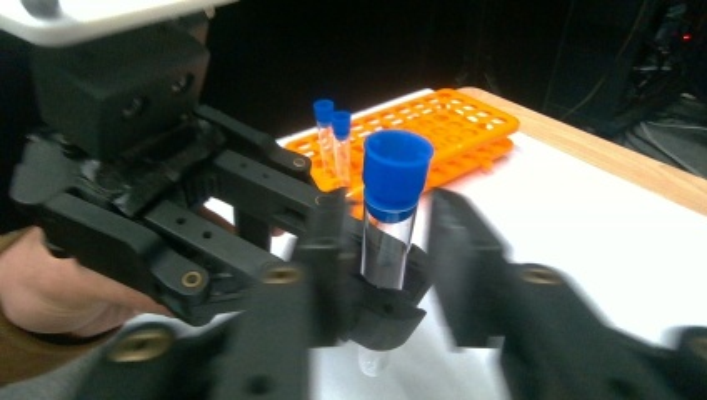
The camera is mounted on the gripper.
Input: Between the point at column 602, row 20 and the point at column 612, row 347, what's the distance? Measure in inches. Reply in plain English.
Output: They're about 59.5 inches apart.
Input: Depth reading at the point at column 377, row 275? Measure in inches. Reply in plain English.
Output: Roughly 3.7 inches.
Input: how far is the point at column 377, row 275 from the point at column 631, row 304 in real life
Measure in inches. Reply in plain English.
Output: approx 10.7 inches
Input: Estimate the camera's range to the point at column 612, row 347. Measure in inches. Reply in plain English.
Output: The point at column 612, row 347 sits about 2.1 inches away.
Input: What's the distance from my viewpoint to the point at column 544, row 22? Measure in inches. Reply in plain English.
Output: Depth: 50.9 inches.
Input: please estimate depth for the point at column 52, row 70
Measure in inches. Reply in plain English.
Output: About 4.3 inches from the camera.
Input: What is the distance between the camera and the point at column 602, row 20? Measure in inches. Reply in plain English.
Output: Roughly 46.8 inches from the viewpoint.
